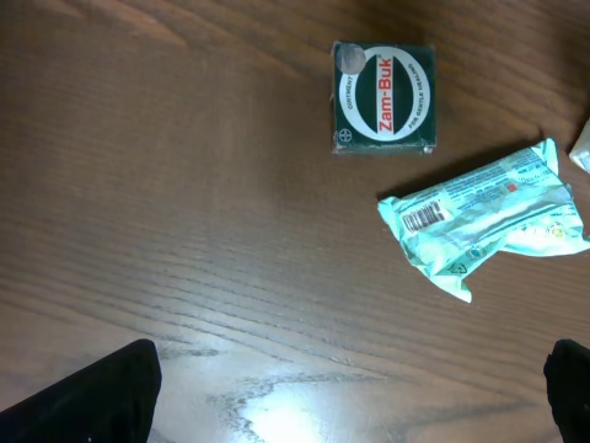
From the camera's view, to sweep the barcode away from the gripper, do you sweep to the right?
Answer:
Yes.
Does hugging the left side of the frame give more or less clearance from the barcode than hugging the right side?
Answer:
More.
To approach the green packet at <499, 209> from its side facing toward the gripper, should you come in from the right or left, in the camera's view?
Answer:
Left.
